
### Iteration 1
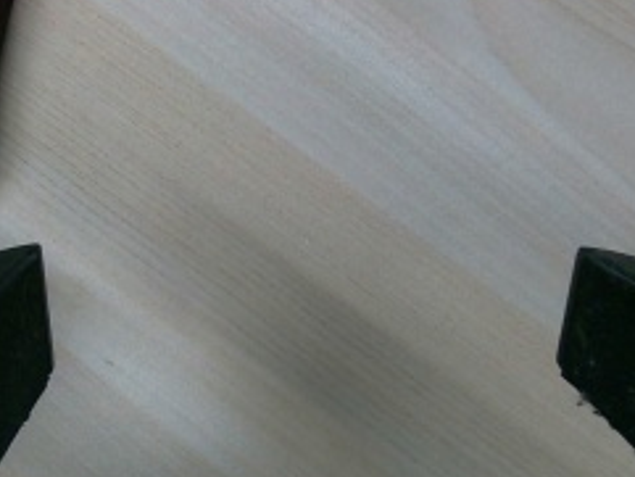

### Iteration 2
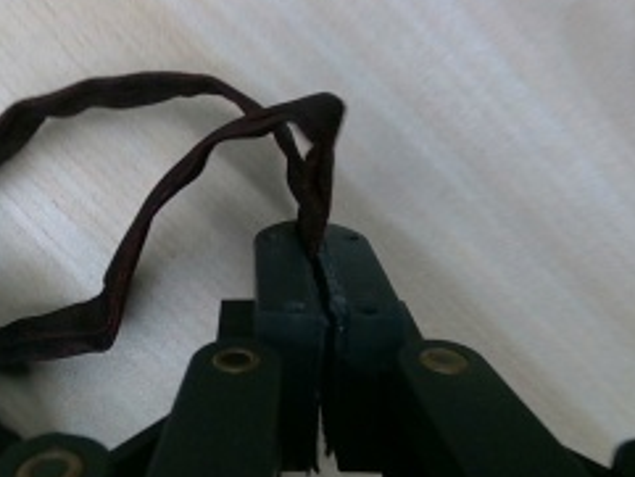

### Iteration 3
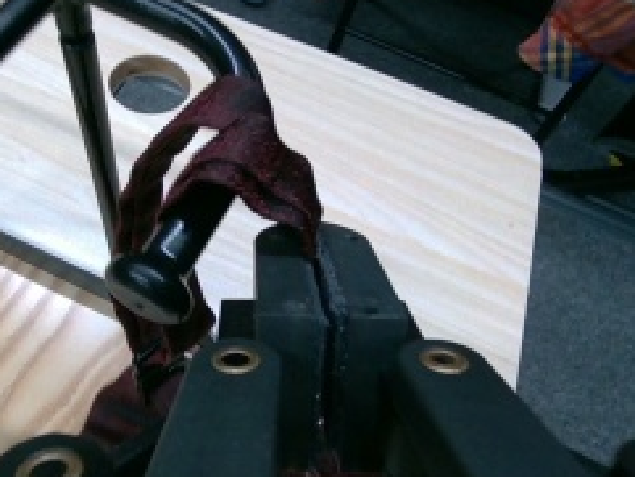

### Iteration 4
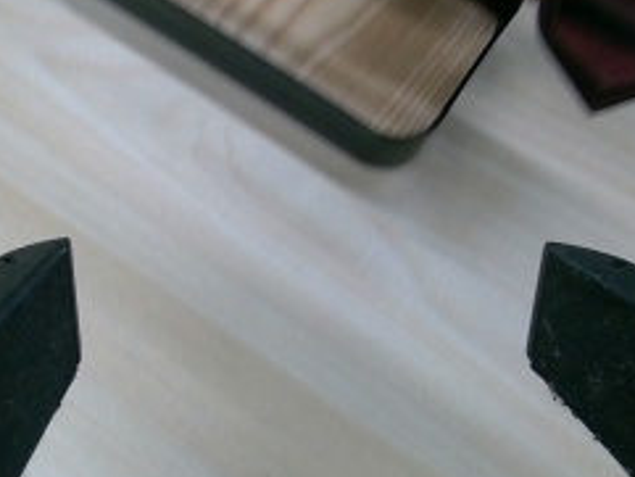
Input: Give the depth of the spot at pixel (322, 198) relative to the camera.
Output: I'd estimate 0.234m.
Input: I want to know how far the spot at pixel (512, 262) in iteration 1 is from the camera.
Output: About 0.160m from the camera.
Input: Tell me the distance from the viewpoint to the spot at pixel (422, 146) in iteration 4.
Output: That's 0.239m.
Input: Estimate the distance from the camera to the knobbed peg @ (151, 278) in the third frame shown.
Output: About 0.063m.
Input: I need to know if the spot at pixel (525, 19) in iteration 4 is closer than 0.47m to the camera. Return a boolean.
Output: True
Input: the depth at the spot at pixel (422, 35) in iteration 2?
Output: Somewhere near 0.117m.
